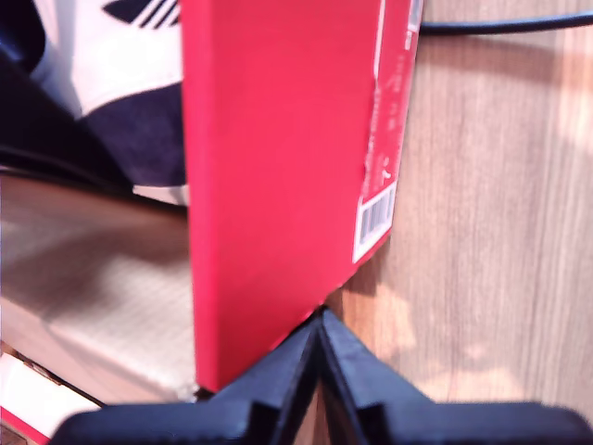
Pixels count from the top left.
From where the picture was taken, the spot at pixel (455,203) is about 165 millimetres away.
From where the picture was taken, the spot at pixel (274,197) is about 83 millimetres away.
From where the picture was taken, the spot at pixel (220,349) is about 79 millimetres away.
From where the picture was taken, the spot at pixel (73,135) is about 111 millimetres away.
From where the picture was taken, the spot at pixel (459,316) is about 177 millimetres away.
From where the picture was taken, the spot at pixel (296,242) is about 96 millimetres away.
